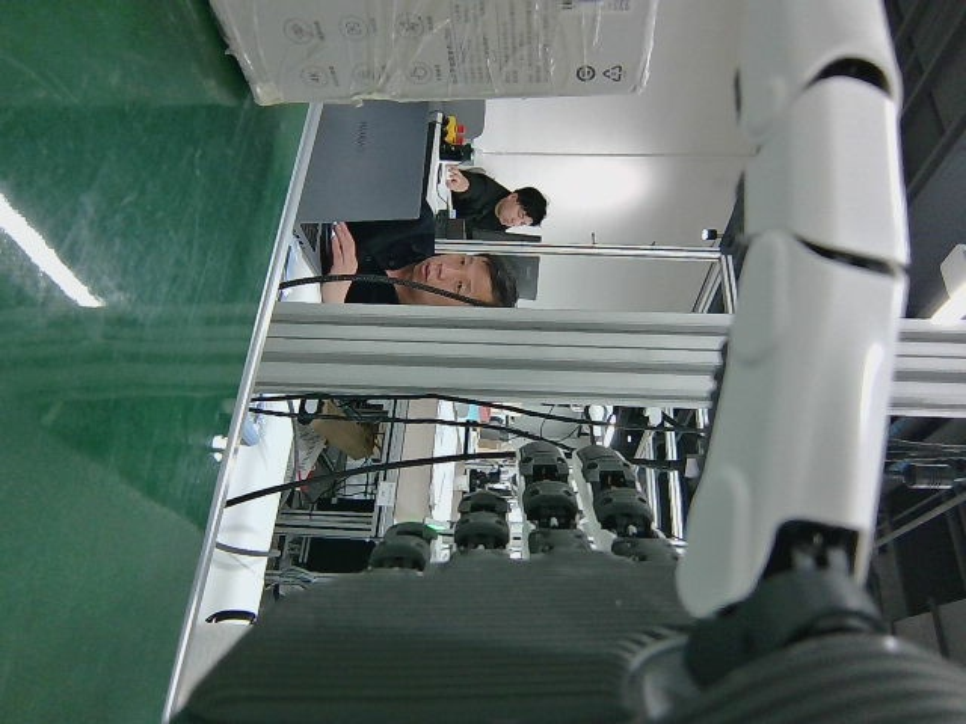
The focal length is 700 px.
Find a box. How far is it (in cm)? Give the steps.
Location: (304, 52)
Edges: (231, 52), (649, 52)
Span in pixels = 649 − 231 = 418 px
Actual span ≈ 16.4 cm
Depth = focal length × actual span / span in pixels = 700 × 16.4 / 418 = 27.5 cm
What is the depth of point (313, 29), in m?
0.265
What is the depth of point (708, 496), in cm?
7.6
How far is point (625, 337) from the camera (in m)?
0.463
